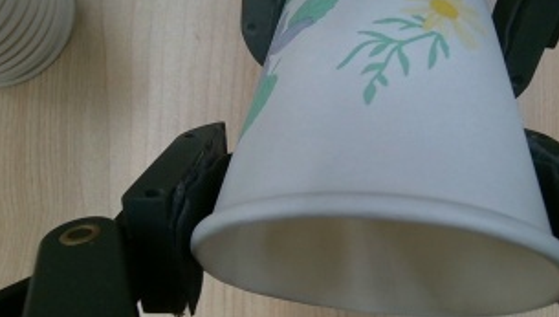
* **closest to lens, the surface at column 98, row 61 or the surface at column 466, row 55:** the surface at column 466, row 55
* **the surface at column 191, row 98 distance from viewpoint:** 190 mm
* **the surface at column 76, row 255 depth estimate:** 66 mm
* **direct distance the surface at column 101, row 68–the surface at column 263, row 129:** 154 mm
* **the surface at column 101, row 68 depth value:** 191 mm
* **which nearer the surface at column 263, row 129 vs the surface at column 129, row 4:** the surface at column 263, row 129
